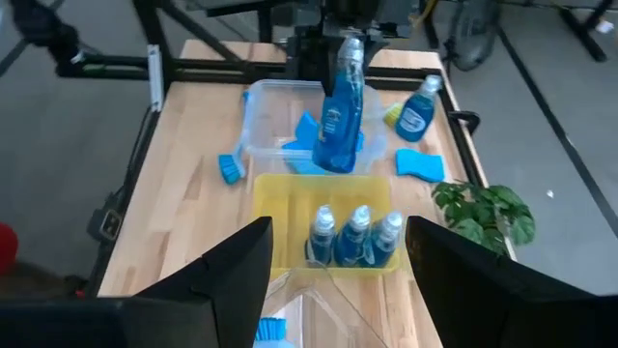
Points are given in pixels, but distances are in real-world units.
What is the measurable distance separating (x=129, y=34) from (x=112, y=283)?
232.0 centimetres

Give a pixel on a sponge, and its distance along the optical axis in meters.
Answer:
[418,165], 0.701 meters

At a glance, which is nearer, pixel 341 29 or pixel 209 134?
pixel 341 29

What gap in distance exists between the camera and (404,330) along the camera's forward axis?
52.4 centimetres

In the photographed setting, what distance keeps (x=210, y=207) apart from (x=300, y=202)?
0.183 metres

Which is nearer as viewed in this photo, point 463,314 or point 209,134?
point 463,314

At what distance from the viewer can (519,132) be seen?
199.5cm

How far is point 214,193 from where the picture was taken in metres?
0.644

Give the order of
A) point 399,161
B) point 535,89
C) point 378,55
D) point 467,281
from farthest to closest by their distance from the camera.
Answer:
point 535,89 > point 378,55 > point 399,161 > point 467,281

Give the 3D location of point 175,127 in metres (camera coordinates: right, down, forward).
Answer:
(-0.331, -0.111, 0.736)

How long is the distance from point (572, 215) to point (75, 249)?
97.33 inches

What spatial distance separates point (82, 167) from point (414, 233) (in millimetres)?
1965

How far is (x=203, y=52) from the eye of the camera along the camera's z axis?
88.8 cm

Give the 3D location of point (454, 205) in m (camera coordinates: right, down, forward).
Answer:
(0.251, 0.056, 0.563)

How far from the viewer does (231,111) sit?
778 mm

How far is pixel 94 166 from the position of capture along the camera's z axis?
5.328 feet

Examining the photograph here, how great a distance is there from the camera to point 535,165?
1849 millimetres

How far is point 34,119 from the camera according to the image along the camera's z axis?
1778mm
